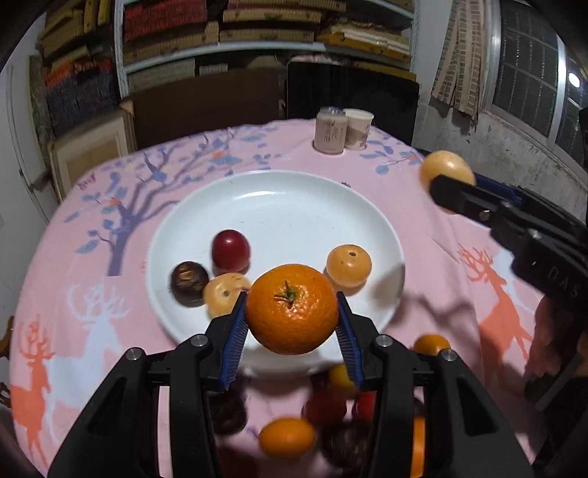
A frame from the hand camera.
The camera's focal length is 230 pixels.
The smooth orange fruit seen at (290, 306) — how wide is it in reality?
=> 4cm.
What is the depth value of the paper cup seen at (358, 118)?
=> 41cm.
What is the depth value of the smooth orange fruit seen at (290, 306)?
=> 9cm.
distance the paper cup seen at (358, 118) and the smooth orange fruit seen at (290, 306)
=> 45cm.
